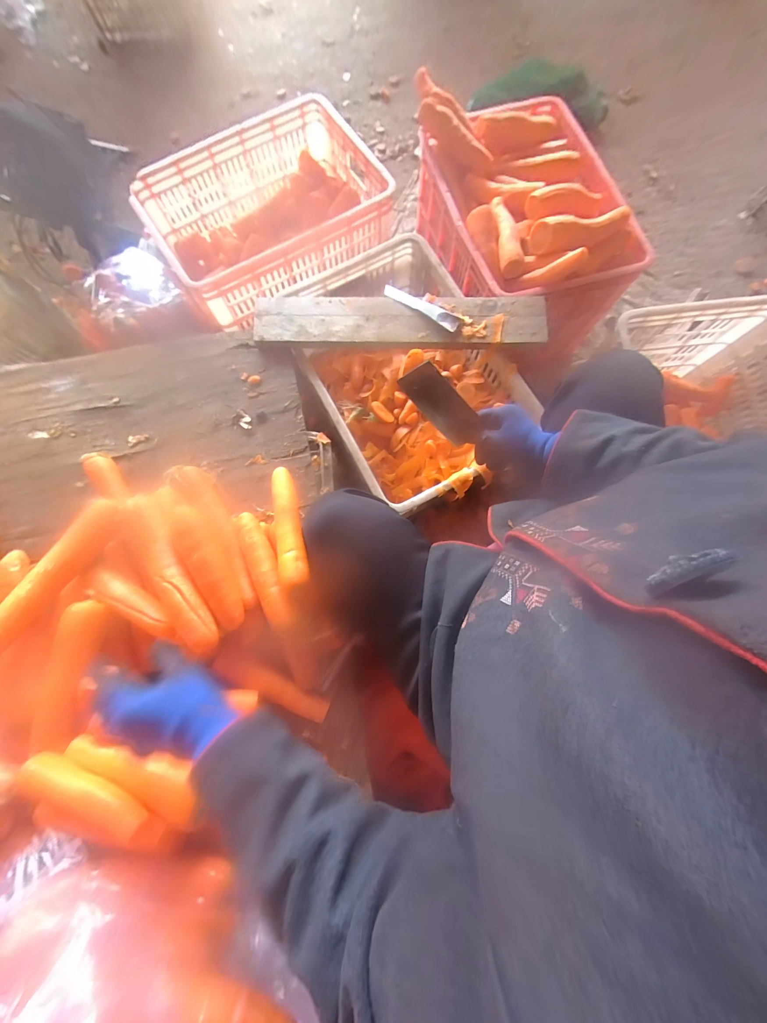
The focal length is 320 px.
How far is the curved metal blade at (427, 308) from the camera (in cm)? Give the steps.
Edge pixels: (385, 285), (461, 328)
Actual size: about 16.5 cm
Size in the image = sqrt((461 - 385)^2 + (328 - 285)^2) = 87 px
Depth = focal length * actual size / size in the image = 320 * 16.5 / 87 = 60.7 cm
